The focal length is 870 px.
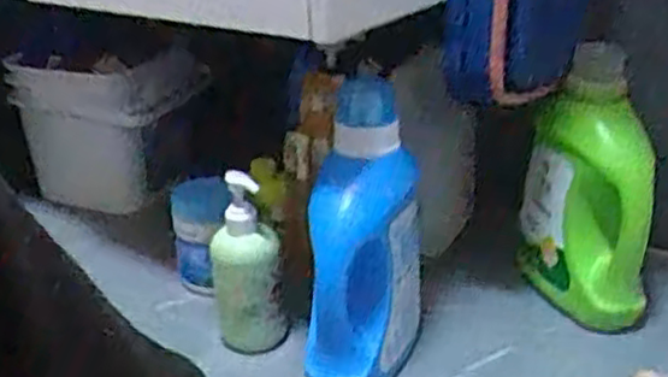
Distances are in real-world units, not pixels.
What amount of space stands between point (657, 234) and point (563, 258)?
0.564 ft

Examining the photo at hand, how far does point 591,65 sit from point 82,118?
607 millimetres

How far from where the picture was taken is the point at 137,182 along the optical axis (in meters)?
1.045

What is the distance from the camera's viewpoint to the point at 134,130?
3.483ft

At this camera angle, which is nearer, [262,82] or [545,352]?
[545,352]

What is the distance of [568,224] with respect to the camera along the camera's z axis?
0.922 meters

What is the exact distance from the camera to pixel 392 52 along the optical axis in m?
0.861

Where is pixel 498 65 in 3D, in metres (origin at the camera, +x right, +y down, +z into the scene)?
(0.159, -0.118, 0.845)

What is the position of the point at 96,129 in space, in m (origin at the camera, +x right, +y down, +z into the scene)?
(-0.296, -0.074, 1.078)

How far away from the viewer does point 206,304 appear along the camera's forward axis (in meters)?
0.940

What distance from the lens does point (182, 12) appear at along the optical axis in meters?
0.753

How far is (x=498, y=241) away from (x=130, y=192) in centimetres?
43.9

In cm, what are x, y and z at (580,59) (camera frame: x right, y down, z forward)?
(23.7, -12.4, 84.8)

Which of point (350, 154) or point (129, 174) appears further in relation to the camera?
point (129, 174)

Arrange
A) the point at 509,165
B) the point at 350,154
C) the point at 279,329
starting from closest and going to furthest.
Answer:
the point at 350,154, the point at 279,329, the point at 509,165

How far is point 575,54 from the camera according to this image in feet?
2.756

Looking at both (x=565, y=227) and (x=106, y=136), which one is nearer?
(x=565, y=227)

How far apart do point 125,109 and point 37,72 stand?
126 millimetres

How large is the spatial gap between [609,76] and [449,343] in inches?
12.25

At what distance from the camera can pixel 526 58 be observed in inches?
33.10

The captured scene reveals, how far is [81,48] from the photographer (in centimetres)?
115.0

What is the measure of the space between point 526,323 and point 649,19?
1.102 feet

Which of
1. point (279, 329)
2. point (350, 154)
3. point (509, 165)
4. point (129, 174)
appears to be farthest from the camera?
point (129, 174)
